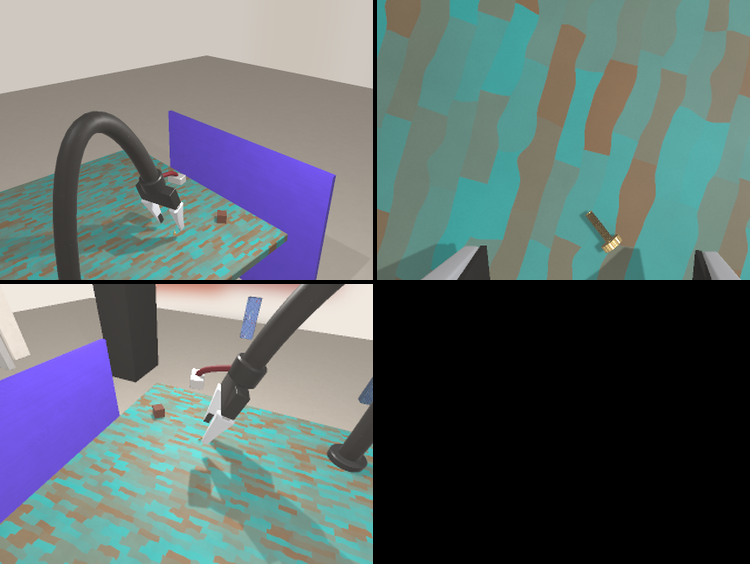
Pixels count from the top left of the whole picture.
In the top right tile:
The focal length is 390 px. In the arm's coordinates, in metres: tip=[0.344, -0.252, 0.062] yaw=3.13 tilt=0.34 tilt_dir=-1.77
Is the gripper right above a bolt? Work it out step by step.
Bolt: at (603, 233)
Where the gripper would land: (591, 246)
Offset right in the image ≈ 0.006 m
Offset up in the image ≈ 0.007 m
Image right, in the arm's axes = (cos(yaw), sin(yaw)) = (cos(3.13), sin(3.13)) = (-1.000, 0.012)
Image up, in the arm's axes = (-sin(yaw), cos(yaw)) = (-0.012, -1.000)
Move = offset right · image right + offset up · image up = 0.006 · (-1.000, 0.012) + 0.007 · (-0.012, -1.000) = (-0.006, -0.007) m
Target = tip + move = (0.344, -0.252) + (-0.006, -0.007) = (0.338, -0.259) m
Length of the move = √((-0.006)² + (-0.007)²) = 0.009 m
Lined up (within 0.02 m)? 0.009 < 0.02, so yes
